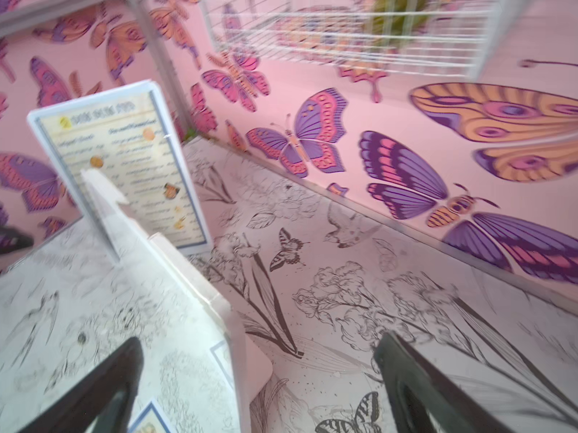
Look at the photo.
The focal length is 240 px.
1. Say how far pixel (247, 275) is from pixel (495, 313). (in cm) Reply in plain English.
The 3D distance between pixel (247, 275) and pixel (495, 313) comes to 38.4 centimetres.
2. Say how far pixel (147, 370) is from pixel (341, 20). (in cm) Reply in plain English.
The 3D distance between pixel (147, 370) and pixel (341, 20) comes to 58.4 centimetres.
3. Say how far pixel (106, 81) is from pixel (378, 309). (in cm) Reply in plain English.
The 3D distance between pixel (106, 81) and pixel (378, 309) comes to 83.2 centimetres.
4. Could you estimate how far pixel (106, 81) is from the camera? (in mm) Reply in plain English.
From the lens, pixel (106, 81) is about 612 millimetres away.
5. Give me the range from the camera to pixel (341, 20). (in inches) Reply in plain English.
The estimated depth of pixel (341, 20) from the camera is 14.2 inches.
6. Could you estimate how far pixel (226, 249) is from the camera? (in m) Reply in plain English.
Pixel (226, 249) lies at roughly 0.504 metres from the camera.
